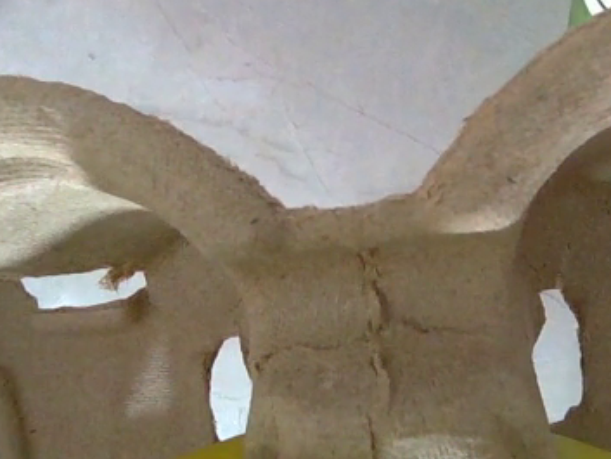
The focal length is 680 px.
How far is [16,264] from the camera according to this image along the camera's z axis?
3.94 inches

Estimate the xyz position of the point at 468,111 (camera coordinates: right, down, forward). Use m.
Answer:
(0.093, -0.067, 0.380)

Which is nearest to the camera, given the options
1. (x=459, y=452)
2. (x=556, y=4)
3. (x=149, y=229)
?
(x=459, y=452)

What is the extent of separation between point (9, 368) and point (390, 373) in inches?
2.76

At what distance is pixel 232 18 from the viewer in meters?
0.417

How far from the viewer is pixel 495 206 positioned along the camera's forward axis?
6.6cm

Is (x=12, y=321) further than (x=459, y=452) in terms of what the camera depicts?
Yes

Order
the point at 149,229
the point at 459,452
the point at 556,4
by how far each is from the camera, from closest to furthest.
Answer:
1. the point at 459,452
2. the point at 149,229
3. the point at 556,4

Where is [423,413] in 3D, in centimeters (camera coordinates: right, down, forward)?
(1.2, 1.8, 6.6)

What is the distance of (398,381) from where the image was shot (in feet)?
0.222

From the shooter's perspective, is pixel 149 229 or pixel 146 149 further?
pixel 149 229

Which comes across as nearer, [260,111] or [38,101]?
[38,101]

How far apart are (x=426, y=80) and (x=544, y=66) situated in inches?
13.22

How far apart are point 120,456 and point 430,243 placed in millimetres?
67

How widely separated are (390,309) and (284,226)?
0.045 ft

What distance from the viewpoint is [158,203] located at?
7.0 cm

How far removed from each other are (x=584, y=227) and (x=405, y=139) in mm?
297

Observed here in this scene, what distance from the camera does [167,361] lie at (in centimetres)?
10.6

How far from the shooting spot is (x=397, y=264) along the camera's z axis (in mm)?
70

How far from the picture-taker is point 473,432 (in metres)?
0.065

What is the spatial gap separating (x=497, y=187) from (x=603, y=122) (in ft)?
0.043

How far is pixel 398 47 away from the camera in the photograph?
39.3 centimetres

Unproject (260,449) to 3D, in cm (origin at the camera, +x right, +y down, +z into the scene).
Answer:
(-0.5, 2.3, 7.2)
